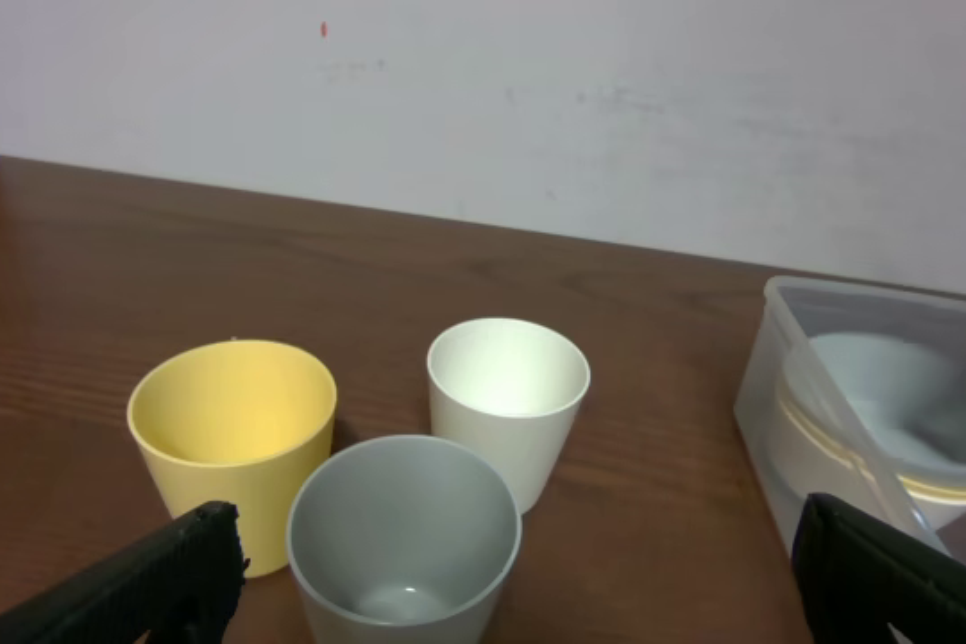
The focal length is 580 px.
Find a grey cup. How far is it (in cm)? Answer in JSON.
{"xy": [405, 521], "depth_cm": 24.1}
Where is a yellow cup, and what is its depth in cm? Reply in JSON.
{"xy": [235, 403], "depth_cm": 26.9}
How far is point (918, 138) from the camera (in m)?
0.541
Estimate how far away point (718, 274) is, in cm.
58.4
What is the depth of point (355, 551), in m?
0.237
